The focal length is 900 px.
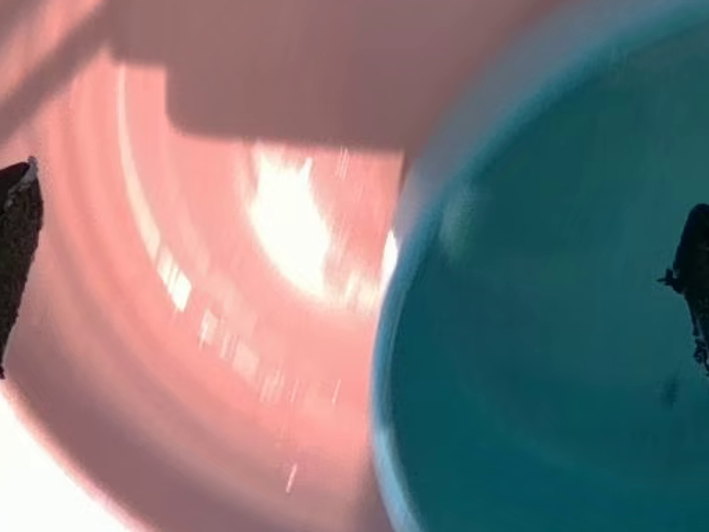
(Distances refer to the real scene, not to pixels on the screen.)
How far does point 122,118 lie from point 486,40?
0.066 metres

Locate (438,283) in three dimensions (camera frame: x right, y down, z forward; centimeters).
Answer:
(1.5, 0.3, 17.2)

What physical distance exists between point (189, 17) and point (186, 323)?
5.8 cm

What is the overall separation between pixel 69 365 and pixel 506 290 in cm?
8.2

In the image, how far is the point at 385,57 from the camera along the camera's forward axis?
0.541ft

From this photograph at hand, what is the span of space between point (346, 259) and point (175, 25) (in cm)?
5.7

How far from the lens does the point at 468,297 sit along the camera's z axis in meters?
0.175

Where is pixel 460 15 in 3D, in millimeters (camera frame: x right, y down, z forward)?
(18, -44, 162)

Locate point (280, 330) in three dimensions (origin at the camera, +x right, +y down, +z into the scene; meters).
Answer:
(-0.015, 0.013, 0.183)

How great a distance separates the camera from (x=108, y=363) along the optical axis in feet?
0.546

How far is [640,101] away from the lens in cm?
16.3

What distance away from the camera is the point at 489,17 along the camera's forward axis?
0.534ft

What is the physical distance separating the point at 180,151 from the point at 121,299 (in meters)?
0.030

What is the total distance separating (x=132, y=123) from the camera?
0.161 metres

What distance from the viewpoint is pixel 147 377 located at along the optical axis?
0.171 m

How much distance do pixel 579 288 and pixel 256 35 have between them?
7.6 cm

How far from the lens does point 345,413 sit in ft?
0.617

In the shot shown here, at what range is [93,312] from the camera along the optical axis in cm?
16.4
